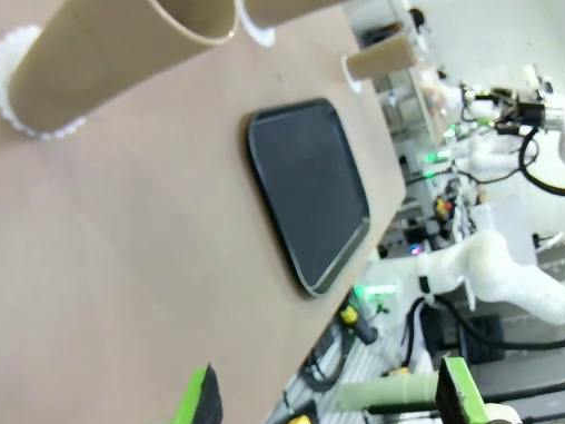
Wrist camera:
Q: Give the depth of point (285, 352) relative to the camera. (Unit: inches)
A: 18 inches
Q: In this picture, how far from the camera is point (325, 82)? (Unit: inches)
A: 31 inches
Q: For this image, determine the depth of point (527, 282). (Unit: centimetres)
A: 84 centimetres
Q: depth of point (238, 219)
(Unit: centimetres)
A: 45 centimetres
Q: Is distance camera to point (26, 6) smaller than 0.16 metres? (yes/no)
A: no
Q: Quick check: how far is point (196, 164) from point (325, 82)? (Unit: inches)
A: 18 inches
